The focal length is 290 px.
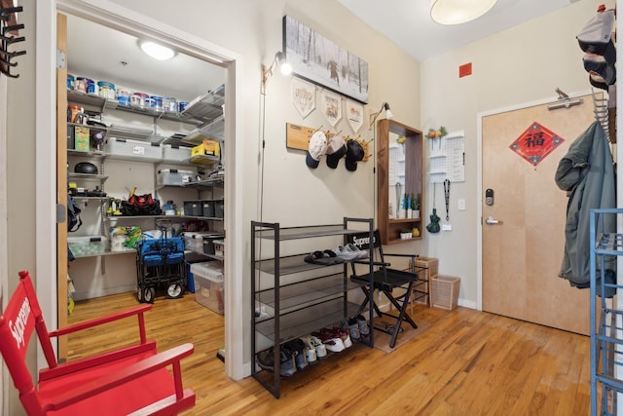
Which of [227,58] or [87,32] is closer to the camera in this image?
[227,58]

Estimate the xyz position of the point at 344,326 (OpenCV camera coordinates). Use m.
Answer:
(0.26, 0.96, 2.33)

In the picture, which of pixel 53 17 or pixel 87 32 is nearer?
pixel 53 17

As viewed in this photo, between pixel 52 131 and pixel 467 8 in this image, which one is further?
pixel 467 8

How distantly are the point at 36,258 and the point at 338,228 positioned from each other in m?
1.96

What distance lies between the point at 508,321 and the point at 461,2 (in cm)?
288

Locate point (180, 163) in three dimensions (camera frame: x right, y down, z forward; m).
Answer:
(-1.88, -0.64, 4.16)

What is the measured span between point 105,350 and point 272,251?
5.30 feet

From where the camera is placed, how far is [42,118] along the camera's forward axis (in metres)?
1.27

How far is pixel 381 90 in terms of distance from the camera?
3090mm

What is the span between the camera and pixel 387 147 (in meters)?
2.98

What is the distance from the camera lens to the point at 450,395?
176 centimetres

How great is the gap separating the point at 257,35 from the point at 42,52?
48.3 inches

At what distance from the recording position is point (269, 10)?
81.9 inches

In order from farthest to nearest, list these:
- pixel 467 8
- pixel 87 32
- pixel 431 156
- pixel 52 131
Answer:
pixel 431 156 > pixel 87 32 > pixel 467 8 > pixel 52 131

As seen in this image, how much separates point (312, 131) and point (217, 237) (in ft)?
5.40

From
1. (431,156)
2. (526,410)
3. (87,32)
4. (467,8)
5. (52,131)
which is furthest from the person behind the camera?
(431,156)

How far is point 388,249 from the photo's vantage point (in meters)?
3.18

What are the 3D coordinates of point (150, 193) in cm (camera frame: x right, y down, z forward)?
(-231, -21, 415)

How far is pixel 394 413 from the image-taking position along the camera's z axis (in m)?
1.61

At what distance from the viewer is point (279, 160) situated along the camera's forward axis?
7.13 feet

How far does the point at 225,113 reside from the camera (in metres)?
1.99

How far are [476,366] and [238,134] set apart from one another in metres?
2.33
